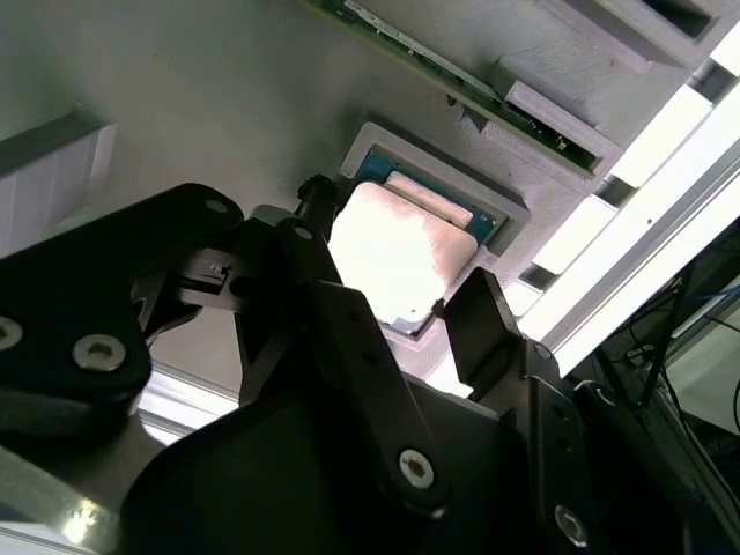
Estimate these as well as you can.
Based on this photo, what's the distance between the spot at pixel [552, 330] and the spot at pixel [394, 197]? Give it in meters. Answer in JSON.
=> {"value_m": 0.097}
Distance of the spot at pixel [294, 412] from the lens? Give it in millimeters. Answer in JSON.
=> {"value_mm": 74}
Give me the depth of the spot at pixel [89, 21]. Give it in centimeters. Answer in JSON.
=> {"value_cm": 12.7}
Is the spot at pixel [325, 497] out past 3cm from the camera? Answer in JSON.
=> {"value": true}
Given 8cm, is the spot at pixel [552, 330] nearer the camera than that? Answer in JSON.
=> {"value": false}
